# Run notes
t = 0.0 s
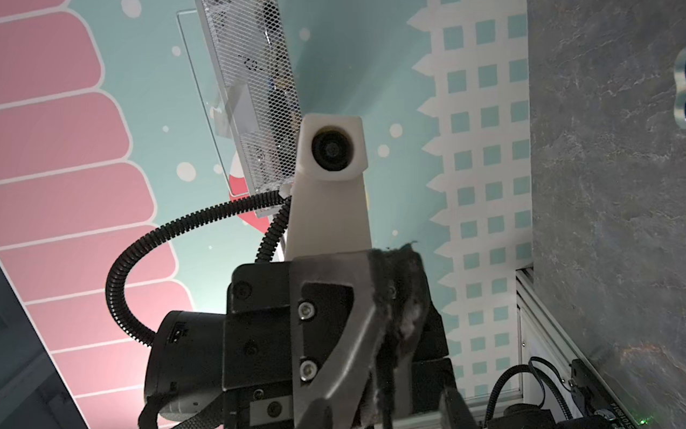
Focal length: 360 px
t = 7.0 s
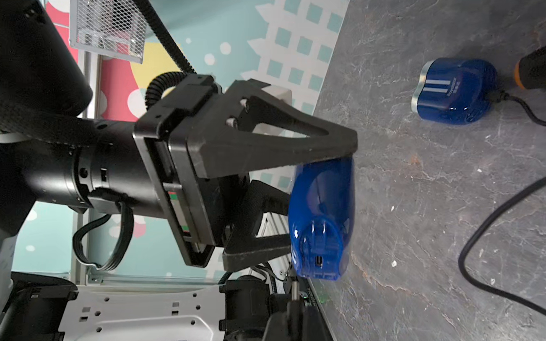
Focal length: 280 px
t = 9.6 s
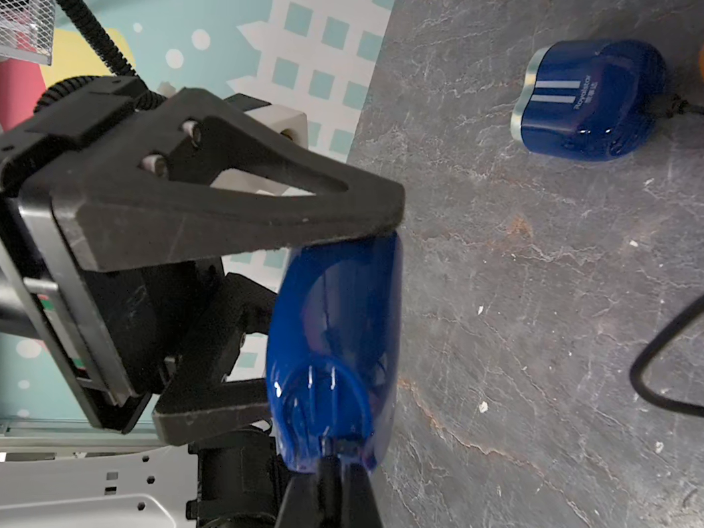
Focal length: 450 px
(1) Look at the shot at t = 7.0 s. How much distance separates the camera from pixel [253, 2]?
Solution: 21.8 inches
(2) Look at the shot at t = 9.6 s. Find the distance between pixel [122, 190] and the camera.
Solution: 4.0 inches
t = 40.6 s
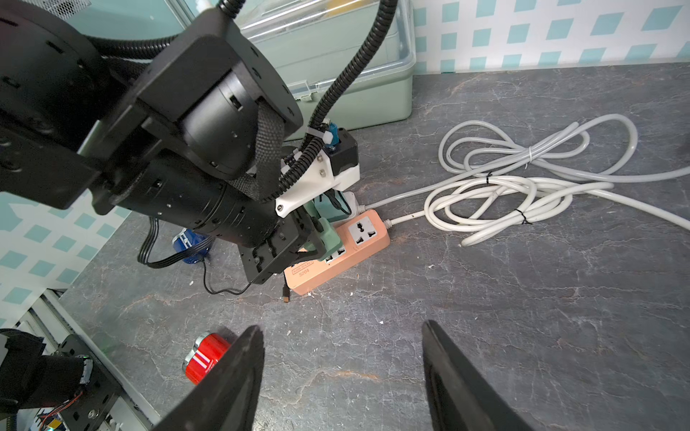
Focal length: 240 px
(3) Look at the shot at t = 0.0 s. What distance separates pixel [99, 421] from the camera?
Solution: 33.1 inches
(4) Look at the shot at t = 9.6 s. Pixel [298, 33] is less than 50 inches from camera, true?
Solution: Yes
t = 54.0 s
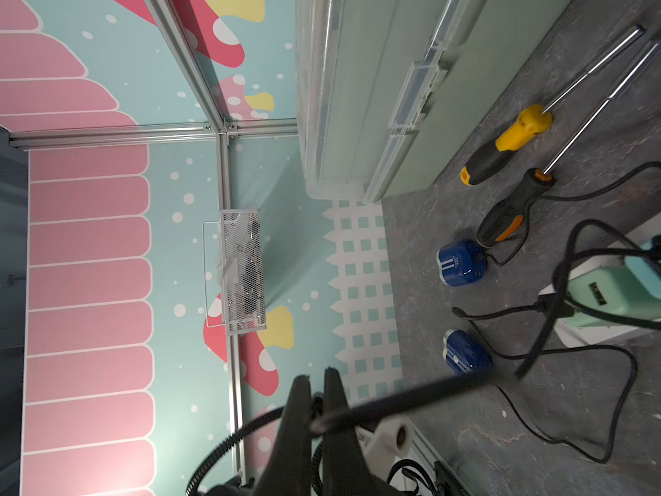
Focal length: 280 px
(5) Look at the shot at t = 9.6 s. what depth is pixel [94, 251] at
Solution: 4.1 inches
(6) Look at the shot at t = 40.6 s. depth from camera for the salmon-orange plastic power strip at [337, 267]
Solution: 13.5 inches
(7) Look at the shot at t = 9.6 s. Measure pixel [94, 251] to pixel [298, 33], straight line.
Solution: 20.5 inches
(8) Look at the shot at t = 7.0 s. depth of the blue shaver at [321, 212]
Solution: 5.2 inches
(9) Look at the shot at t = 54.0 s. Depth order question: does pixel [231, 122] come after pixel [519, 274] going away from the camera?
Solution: Yes
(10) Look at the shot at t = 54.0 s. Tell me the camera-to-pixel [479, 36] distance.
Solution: 9.6 inches
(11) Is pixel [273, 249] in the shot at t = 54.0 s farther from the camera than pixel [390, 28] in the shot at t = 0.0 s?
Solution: Yes
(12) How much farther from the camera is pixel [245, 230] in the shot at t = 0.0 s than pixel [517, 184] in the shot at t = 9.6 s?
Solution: 14.7 inches
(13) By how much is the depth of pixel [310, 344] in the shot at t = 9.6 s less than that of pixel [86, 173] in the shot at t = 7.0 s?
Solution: 3.2 inches
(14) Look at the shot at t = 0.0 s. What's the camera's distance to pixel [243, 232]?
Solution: 26.6 inches
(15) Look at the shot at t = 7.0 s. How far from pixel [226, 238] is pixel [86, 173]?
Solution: 3.7 inches
